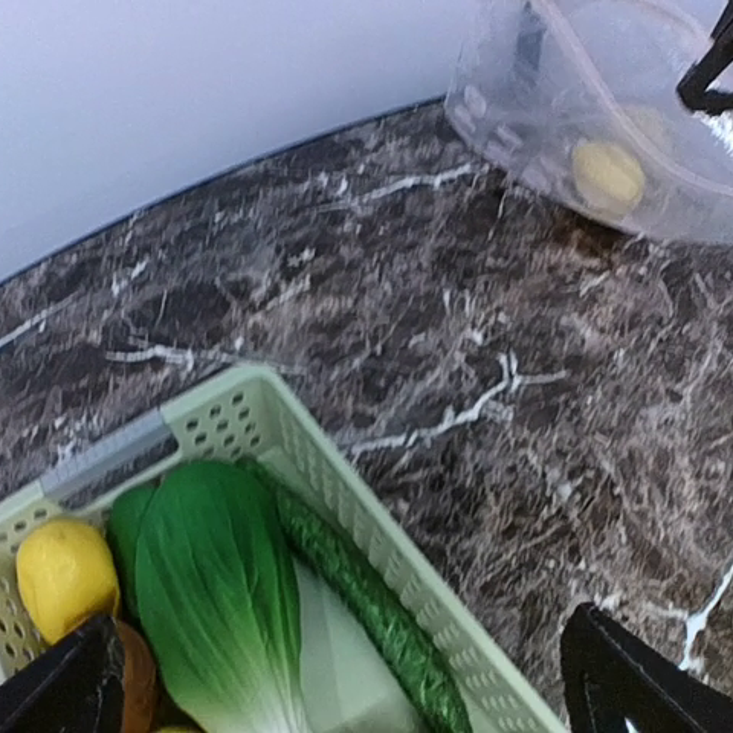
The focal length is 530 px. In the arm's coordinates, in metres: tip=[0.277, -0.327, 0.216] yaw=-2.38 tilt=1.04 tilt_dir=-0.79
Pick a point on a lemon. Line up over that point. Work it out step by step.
Lemon: pixel (64, 573)
Going straight down, the gripper lands at: (352, 677)
Error right in the image ≈ -0.144 m
Error up in the image ≈ 0.039 m
Image right, in the arm's axes = (cos(yaw), sin(yaw)) = (cos(-2.38), sin(-2.38)) = (-0.724, -0.690)
Image up, in the arm's axes = (-sin(yaw), cos(yaw)) = (0.690, -0.724)
Move = error right × image right + error up × image up = -0.144 × (-0.724, -0.690) + 0.039 × (0.690, -0.724) = (0.131, 0.071) m
Target = tip + move = (0.277, -0.327) + (0.131, 0.071) = (0.408, -0.256) m
Length of the move = √(0.131² + 0.071²) = 0.149 m
Lined up before moving (within 0.02 m)? 0.149 ≥ 0.02, so no
